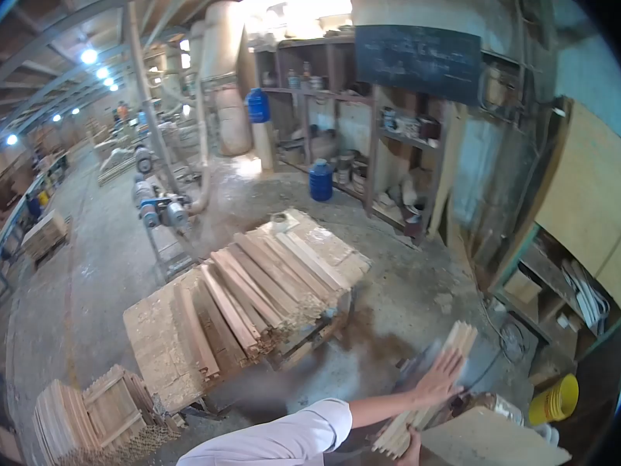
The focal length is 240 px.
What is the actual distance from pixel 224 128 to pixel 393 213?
9.309ft

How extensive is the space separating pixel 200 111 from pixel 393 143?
10.464ft

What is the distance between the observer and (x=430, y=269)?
181.6 centimetres

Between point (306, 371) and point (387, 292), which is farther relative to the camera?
point (387, 292)

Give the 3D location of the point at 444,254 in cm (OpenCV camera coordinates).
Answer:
(122.3, 18.6, 192.1)

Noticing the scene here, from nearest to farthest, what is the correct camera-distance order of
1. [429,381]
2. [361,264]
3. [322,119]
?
[429,381] < [361,264] < [322,119]

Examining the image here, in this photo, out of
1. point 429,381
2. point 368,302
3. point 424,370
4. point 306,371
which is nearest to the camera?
point 429,381

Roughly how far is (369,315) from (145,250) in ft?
7.699

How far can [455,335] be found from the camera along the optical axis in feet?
1.795

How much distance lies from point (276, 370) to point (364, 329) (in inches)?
27.63

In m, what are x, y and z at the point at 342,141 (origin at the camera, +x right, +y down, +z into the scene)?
(0.385, -1.078, 2.681)

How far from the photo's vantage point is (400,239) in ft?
6.654

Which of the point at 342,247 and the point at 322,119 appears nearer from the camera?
the point at 342,247

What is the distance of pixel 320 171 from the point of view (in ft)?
7.782

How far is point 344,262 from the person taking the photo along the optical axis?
1.050m

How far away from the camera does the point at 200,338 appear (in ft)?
2.504

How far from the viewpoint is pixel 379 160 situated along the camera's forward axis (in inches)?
82.40

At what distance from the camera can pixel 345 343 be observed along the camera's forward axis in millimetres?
1460

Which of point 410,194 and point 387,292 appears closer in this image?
point 387,292

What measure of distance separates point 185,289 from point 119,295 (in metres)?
1.479

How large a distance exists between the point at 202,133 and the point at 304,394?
3549mm

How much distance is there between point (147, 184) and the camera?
1.458 m

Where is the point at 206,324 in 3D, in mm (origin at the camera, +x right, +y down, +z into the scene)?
(-405, 359, 826)
